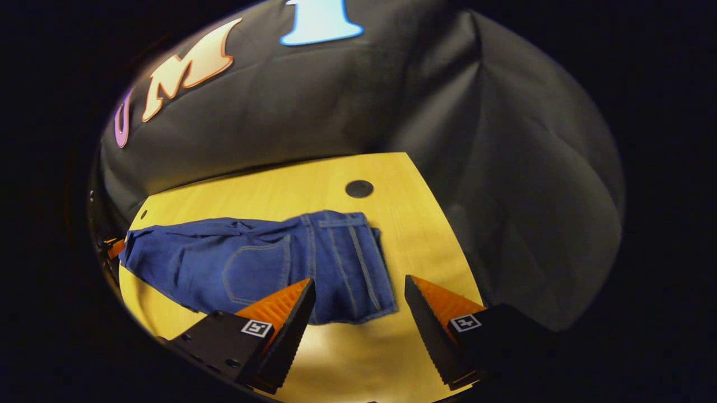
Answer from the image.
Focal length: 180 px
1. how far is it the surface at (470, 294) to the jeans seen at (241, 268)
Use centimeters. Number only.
30.5
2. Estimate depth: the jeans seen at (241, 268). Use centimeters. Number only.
18.8
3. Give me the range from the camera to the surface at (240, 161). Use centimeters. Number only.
35.3
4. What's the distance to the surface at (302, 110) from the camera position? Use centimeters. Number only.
30.9
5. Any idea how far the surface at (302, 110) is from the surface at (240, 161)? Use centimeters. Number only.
20.3
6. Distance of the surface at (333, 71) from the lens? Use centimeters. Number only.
25.8
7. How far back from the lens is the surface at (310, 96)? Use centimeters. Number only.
29.1
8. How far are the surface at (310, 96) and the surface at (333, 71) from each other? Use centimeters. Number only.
7.6
